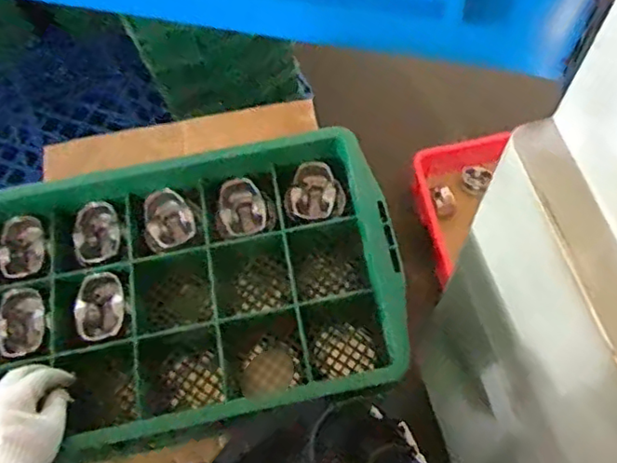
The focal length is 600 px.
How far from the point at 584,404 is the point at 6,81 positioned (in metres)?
1.59

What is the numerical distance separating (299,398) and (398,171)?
4.462 feet

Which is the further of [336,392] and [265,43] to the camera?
[265,43]

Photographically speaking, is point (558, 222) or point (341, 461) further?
point (341, 461)

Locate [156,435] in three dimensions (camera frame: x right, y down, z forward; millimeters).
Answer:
(-148, 200, 611)

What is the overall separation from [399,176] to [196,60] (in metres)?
0.84

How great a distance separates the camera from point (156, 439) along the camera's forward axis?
0.61 m

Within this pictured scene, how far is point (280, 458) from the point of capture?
1.981 feet

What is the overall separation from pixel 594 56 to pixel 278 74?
1.01 m

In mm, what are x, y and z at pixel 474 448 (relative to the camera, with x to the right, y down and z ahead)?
(285, 371, 1016)

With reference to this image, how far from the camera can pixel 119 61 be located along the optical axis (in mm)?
1599

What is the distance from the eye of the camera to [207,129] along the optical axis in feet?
3.26

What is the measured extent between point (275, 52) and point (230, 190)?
0.68 metres

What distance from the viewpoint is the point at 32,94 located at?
1.64 meters

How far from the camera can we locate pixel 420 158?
5.157 feet

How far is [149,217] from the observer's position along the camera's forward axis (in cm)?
77.0

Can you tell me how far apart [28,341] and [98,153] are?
14.49 inches

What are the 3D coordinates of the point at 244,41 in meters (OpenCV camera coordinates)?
(-0.134, -0.406, 1.289)

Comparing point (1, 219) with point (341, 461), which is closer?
point (341, 461)

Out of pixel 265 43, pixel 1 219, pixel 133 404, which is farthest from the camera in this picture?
pixel 265 43

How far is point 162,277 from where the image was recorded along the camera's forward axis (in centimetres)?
72.0

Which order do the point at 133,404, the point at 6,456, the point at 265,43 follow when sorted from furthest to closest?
the point at 265,43 > the point at 133,404 > the point at 6,456

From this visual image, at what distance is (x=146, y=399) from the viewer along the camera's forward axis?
69.0 cm
